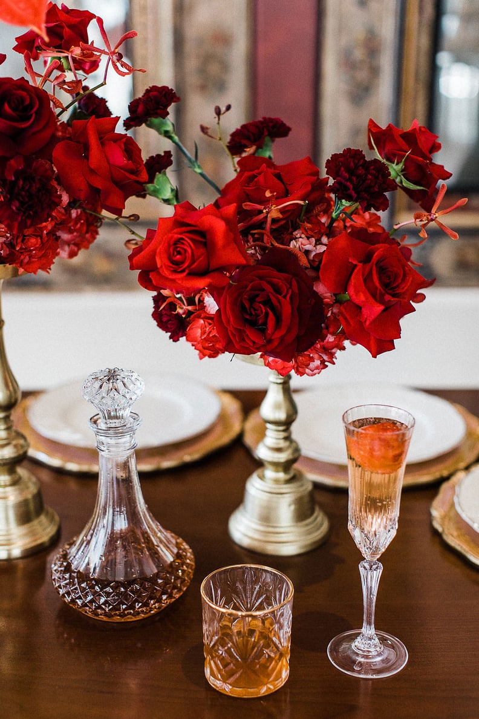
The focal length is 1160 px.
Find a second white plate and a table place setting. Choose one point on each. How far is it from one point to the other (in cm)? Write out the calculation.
Second white plate: pixel (155, 410), depth ≈ 165.8 cm
Table place setting: pixel (158, 436), depth ≈ 153.4 cm
Difference in the image plane ≈ 3.1 cm
Depth difference = 165.8 − 153.4 = 12.4 cm
Distance = √(difference in the image plane² + depth difference²) = √(3.1² + 12.4²) = 12.8 cm
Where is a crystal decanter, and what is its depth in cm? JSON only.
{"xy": [121, 522], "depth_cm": 118.7}
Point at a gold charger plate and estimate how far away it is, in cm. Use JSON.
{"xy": [144, 455], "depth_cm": 150.6}
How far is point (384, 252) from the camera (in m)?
1.08
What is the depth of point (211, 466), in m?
1.49
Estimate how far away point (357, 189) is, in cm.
110.6
